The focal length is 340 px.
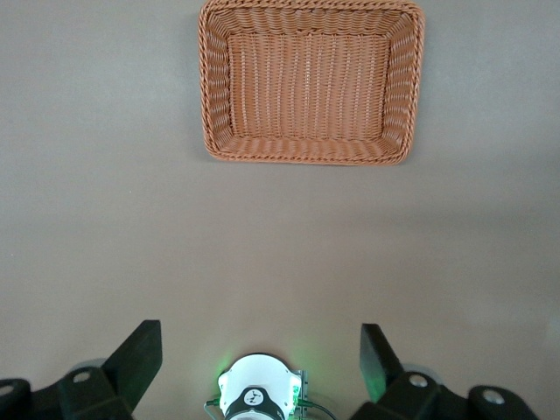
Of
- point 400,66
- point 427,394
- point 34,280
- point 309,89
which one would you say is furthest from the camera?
point 34,280

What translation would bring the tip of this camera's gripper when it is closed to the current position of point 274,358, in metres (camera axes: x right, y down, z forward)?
(-0.008, 0.259, 0.586)

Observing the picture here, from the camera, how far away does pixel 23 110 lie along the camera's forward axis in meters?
0.617

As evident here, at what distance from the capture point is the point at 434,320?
2.361 ft

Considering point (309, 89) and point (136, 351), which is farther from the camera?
point (309, 89)

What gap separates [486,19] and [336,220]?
42.0 centimetres

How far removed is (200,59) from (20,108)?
0.366 m

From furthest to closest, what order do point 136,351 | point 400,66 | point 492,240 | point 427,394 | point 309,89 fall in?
1. point 492,240
2. point 309,89
3. point 400,66
4. point 136,351
5. point 427,394

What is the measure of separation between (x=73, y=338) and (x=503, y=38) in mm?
1036

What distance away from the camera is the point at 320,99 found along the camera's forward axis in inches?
23.44

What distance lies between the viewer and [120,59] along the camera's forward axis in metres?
0.589

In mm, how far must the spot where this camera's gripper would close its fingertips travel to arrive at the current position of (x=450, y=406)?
88

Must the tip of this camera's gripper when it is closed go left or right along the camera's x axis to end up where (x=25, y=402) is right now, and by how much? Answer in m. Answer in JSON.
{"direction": "left", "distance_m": 0.063}

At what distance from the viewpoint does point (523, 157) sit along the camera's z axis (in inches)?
24.32

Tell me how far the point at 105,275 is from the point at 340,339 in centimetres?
52.2

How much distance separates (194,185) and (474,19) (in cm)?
56.3

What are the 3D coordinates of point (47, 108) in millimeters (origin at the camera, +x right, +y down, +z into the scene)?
(-431, -194, 615)

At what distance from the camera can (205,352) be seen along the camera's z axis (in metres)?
0.759

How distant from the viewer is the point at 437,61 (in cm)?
57.6

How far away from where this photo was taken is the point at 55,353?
2.530 ft

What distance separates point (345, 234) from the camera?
66.9 cm

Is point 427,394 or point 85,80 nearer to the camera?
point 427,394

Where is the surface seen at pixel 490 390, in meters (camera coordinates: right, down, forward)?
(0.061, 0.052, 0.098)

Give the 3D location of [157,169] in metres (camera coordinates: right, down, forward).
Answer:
(-0.237, -0.085, 0.643)

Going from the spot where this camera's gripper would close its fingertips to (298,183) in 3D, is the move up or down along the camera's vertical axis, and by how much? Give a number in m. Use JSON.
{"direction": "up", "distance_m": 0.120}

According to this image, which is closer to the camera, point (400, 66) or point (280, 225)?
point (400, 66)

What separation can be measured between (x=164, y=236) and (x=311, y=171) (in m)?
0.320
